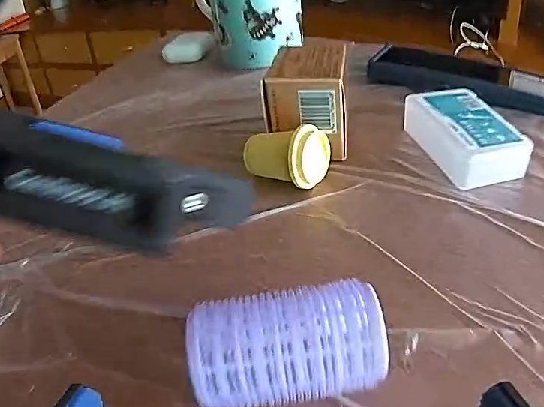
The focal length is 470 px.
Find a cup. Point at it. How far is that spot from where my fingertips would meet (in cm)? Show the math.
Where the fingertips would meet: at (296, 392), depth: about 12.9 cm
Cup: at (291, 155), depth: about 24.3 cm
Ahead = object depth - fingertip depth = 24.3 - 12.9 = 11.4 cm
Right of the fingertips: about -0.2 cm
Down from the fingertips: about -9.5 cm
Straight-line distance = sqrt(ahead^2 + right^2 + down^2) = sqrt(11.4^2 + (-0.2)^2 + (-9.5)^2) = 14.8 cm
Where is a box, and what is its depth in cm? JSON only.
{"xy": [308, 97], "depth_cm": 25.4}
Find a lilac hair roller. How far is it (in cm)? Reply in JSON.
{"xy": [287, 348], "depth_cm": 15.8}
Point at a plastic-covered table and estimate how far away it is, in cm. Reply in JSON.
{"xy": [542, 322], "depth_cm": 19.1}
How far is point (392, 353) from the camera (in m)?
0.19
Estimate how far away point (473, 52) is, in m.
1.10
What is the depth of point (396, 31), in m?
1.26
